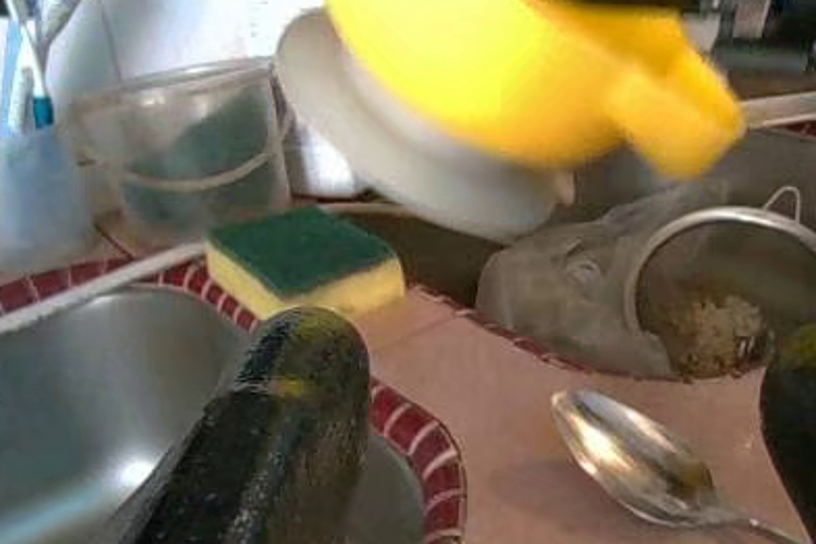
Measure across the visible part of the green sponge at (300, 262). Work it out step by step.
Real size: about 10.4 cm
Edge pixels: (206, 264), (399, 260)
Size in pixels = sqrt((399 - 206)^2 + (264 - 260)^2) = 193 px
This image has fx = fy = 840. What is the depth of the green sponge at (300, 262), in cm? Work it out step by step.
Distance from the camera = focal length * real size / size in pixels = 840 * 10.4 / 193 = 45.3 cm
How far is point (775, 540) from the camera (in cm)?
27.2
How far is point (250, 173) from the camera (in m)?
0.479
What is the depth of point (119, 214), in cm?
51.3
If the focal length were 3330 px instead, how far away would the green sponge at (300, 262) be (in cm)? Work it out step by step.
Distance from the camera = focal length * real size / size in pixels = 3330 * 10.4 / 193 = 179.4 cm
